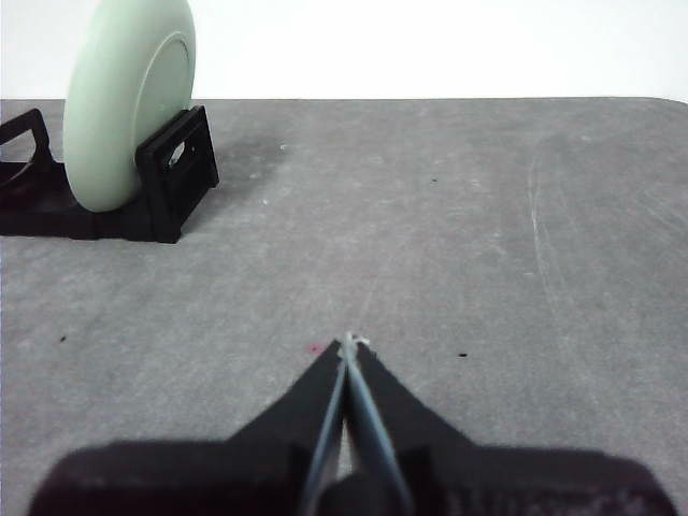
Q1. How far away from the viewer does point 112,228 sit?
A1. About 397 millimeters.

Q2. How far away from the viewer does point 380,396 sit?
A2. About 95 millimeters.

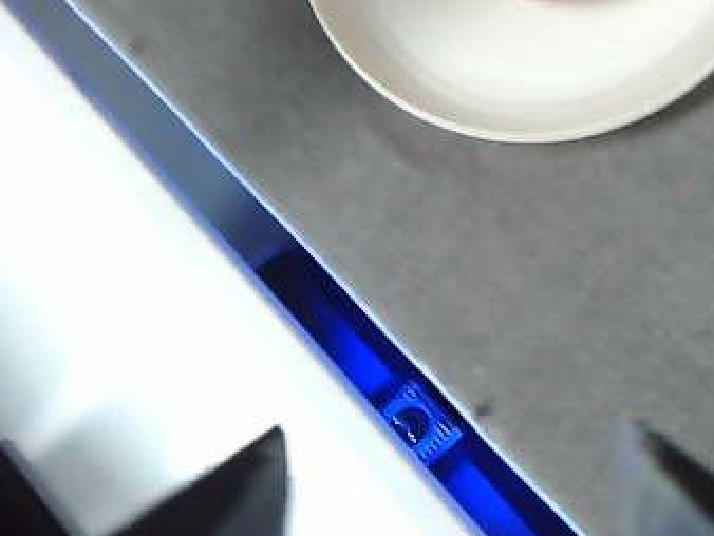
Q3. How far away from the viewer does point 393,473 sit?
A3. About 378 millimeters.

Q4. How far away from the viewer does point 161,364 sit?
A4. About 407 millimeters.

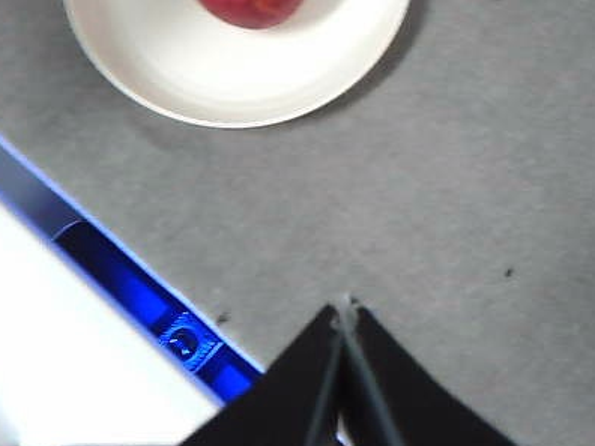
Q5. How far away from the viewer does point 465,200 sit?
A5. About 382 millimeters.

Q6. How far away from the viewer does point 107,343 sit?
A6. About 385 millimeters.

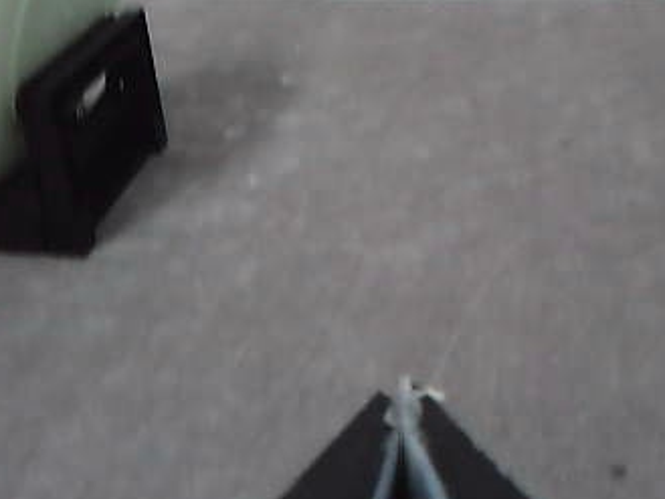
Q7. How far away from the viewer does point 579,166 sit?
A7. About 461 millimeters.

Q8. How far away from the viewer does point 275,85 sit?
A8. About 572 millimeters.

